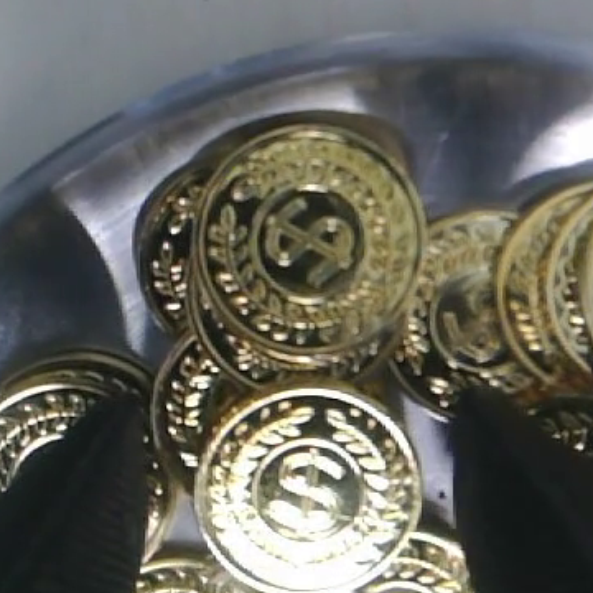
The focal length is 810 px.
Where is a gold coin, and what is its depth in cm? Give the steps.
Position in the image: (308, 496)
Edges: (198, 519), (417, 464)
Apparent size = √((417 − 198)² + (519 − 464)²) = 226 px
Real size ≈ 3.3 cm
Depth = focal length × real size / apparent size = 810 × 3.3 / 226 = 11.8 cm
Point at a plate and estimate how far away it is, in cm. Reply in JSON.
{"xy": [506, 117], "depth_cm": 12.0}
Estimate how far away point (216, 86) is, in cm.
12.2
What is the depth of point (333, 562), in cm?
12.1
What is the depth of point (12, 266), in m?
0.13
